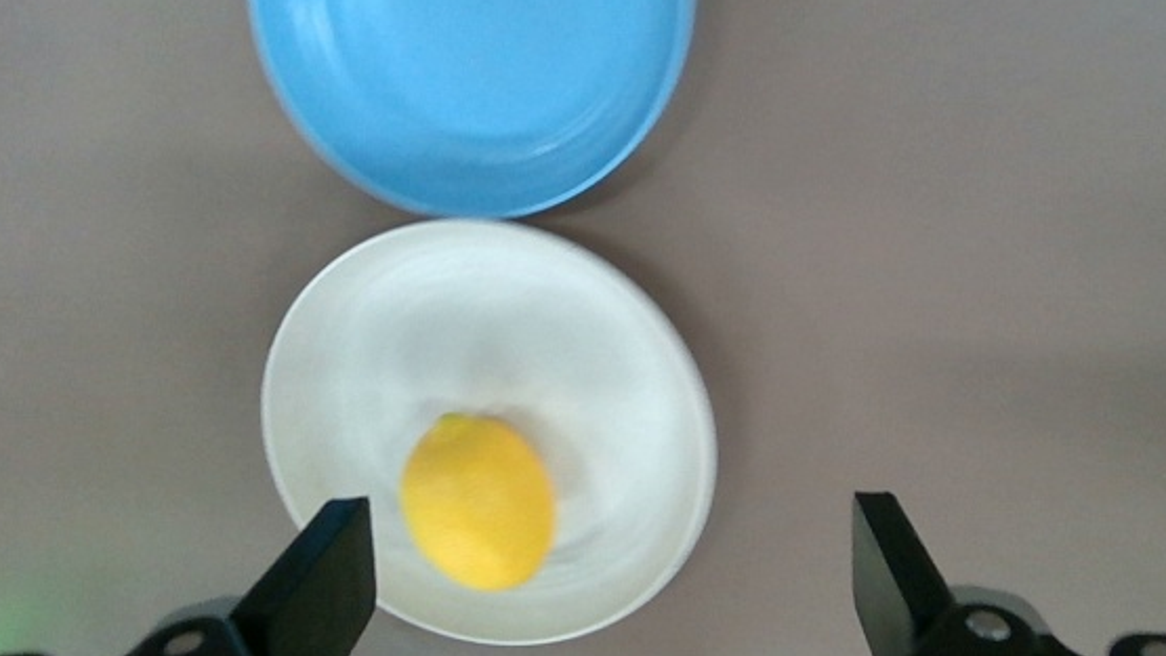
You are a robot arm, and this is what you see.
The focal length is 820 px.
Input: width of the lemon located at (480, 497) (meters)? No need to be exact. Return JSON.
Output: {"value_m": 0.08}
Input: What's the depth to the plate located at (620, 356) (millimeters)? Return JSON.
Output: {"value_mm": 392}
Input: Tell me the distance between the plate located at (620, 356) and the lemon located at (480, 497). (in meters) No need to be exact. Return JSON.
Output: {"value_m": 0.09}
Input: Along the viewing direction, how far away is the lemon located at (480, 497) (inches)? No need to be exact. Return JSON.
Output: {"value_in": 14}
